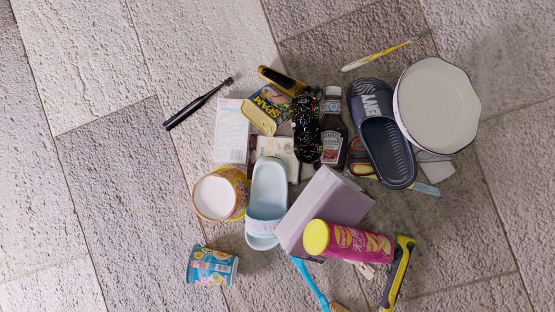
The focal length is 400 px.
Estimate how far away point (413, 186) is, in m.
0.888
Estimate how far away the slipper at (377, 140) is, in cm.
85.4
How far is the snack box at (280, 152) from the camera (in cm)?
93.8
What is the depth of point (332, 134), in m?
0.893
